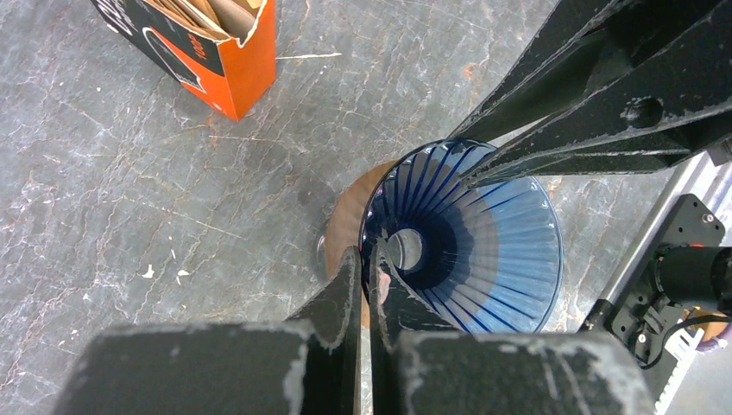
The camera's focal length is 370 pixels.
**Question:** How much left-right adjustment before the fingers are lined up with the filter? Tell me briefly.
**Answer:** For the filter: 55 mm right.

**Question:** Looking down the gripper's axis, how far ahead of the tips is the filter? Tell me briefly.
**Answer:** Roughly 31 mm.

